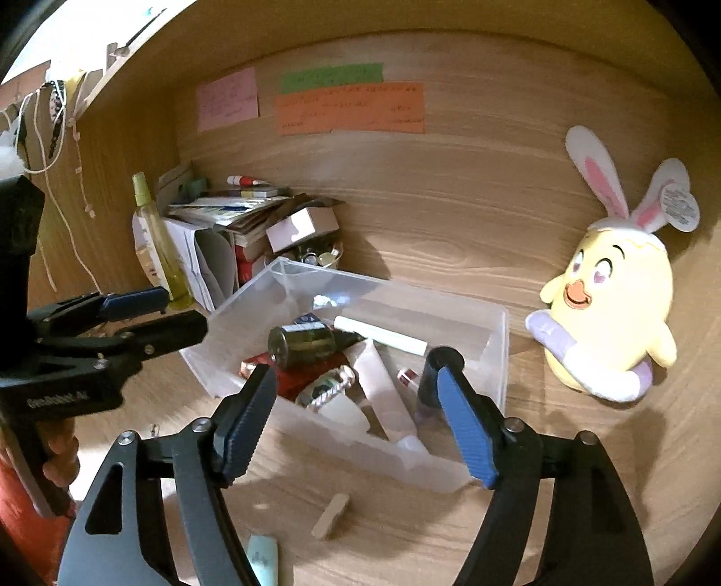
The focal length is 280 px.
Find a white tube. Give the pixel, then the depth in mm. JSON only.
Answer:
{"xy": [383, 338], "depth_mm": 292}

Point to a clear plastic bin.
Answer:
(469, 325)

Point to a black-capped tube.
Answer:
(433, 368)

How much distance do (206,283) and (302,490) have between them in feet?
0.888

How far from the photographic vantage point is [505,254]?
1.037 ft

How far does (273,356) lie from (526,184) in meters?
0.330

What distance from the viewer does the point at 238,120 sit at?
345mm

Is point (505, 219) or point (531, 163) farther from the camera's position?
point (505, 219)

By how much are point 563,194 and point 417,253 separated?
212 millimetres

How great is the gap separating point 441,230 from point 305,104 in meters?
0.248

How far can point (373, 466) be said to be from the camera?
0.608 ft

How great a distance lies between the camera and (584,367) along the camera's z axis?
6.59 inches

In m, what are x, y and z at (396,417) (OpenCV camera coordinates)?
(0.035, 0.100, 0.220)

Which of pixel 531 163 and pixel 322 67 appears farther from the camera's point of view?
pixel 322 67

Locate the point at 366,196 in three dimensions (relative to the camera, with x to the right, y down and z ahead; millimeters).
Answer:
(15, -137, 352)

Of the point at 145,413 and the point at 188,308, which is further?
the point at 188,308

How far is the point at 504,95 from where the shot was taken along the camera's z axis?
0.207 meters

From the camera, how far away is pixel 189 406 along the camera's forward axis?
0.799 feet

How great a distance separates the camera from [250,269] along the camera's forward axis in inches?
14.27

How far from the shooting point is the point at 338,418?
0.656 feet

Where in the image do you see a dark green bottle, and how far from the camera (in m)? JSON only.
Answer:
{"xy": [307, 345], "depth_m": 0.248}
